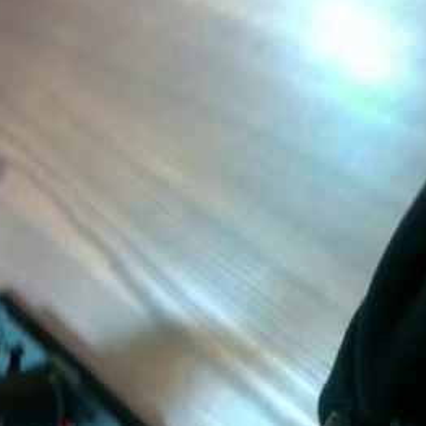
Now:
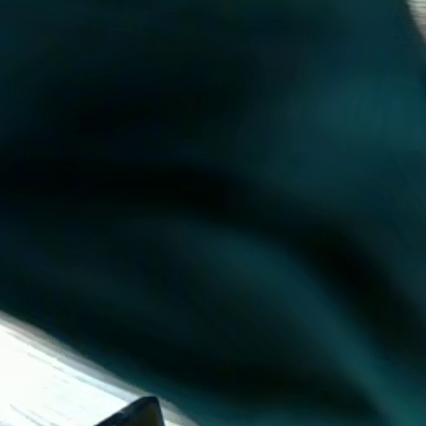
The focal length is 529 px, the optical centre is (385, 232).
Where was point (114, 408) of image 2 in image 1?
[278, 302]
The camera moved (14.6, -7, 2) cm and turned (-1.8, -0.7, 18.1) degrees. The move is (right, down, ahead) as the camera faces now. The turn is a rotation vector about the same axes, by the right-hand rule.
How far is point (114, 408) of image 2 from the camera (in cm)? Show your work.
Match in image 1: (278, 302)
Lens distortion: small
With the camera's turn undone = (278, 302) rotated by (1.8, 0.7, -18.1) degrees = (309, 314)
Disparity in x = 309 - 114 = 195 px
Pixels from centre = 309 - 385 = -76 px
Depth = (focal length · move right - pixels from centre · move ahead) / disparity = (529 · 14.6 - (-76) · 2) / 195 = (7723.4 - (-152)) / 195 = 7875.4 / 195 = 40.4 cm
